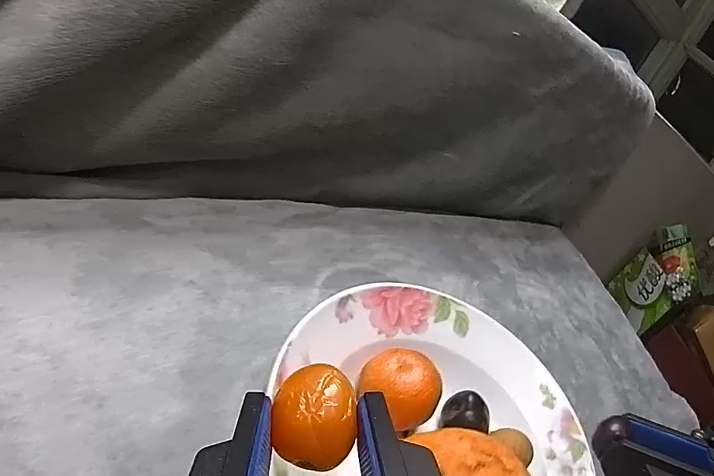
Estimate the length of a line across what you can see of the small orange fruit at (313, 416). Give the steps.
True size ≈ 2.8 cm
Edge pixels: (313, 364), (313, 470)
Size in pixels = 470 − 364 = 106 px
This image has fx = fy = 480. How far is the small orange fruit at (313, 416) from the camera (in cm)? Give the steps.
Depth = focal length × true size ÷ size in pixels = 480 × 2.8 ÷ 106 = 12.7 cm
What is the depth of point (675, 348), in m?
0.652
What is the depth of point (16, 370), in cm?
16.0
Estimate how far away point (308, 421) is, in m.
0.115
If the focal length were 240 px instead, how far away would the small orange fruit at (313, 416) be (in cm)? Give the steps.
Depth = focal length × true size ÷ size in pixels = 240 × 2.8 ÷ 106 = 6.3 cm
